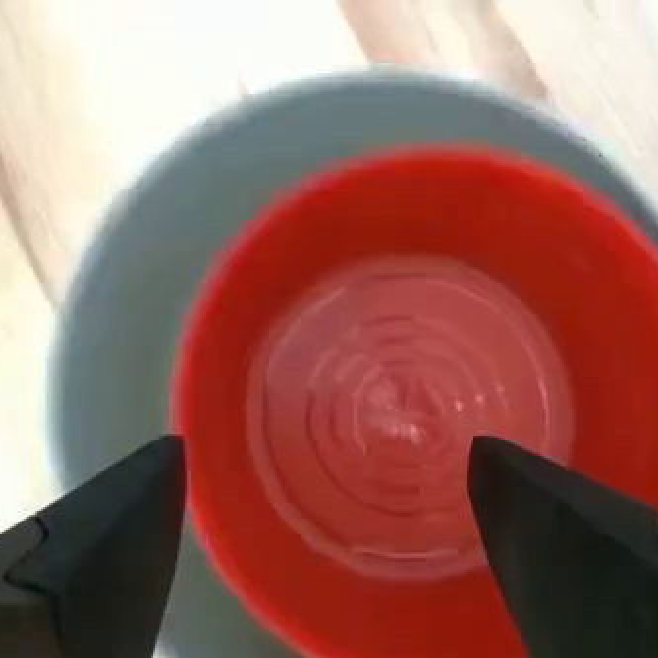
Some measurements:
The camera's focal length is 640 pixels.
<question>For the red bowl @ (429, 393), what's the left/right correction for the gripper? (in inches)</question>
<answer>right by 1.1</answer>
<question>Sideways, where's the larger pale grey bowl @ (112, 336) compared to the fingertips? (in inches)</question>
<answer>left by 1.9</answer>
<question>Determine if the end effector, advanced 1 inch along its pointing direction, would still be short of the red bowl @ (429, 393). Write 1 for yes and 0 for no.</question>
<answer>1</answer>
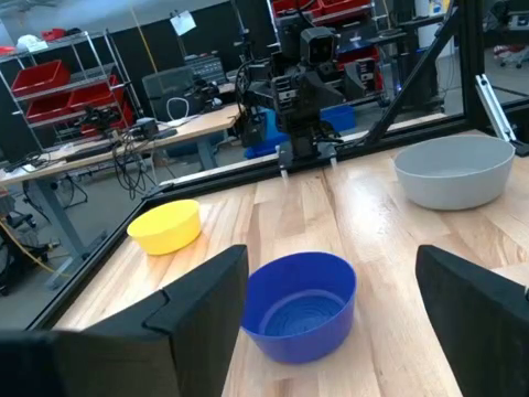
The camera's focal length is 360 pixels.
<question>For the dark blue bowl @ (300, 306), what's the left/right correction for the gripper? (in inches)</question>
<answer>left by 0.5</answer>
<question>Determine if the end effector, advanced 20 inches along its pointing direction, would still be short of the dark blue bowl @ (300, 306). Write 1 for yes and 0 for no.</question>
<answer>0</answer>
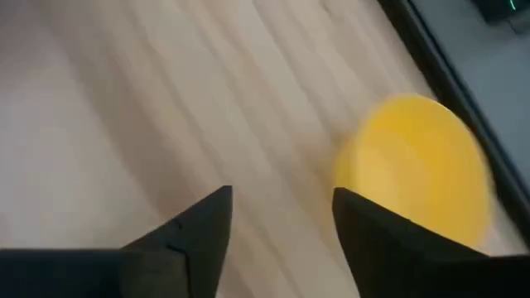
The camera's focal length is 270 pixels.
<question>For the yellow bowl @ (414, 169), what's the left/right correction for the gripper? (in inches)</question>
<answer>right by 4.5</answer>
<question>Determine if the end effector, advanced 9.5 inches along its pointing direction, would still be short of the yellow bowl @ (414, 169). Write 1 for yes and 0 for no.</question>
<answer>0</answer>
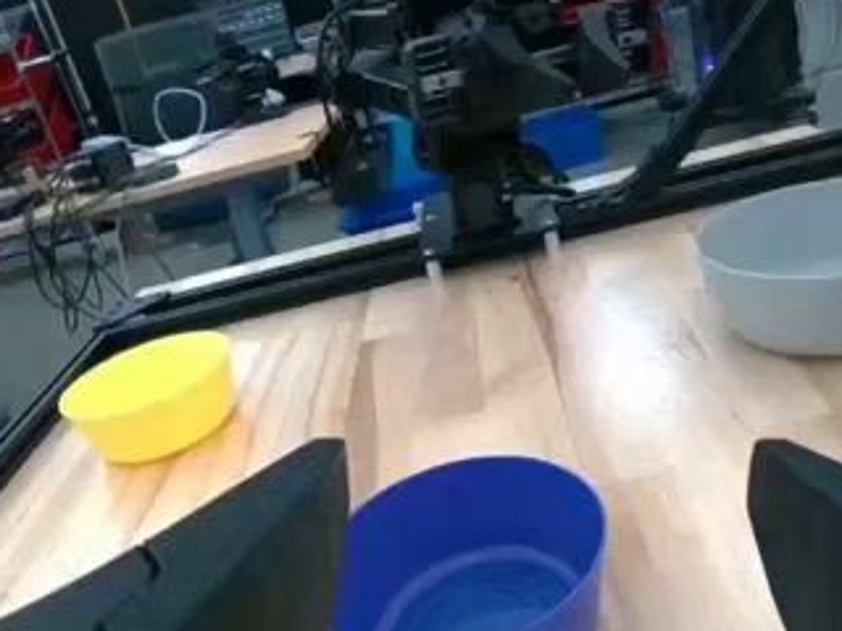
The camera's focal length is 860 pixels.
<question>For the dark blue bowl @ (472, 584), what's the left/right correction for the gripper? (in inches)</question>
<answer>left by 0.5</answer>
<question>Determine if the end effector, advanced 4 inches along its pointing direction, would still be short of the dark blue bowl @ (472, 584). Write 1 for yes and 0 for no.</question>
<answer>1</answer>
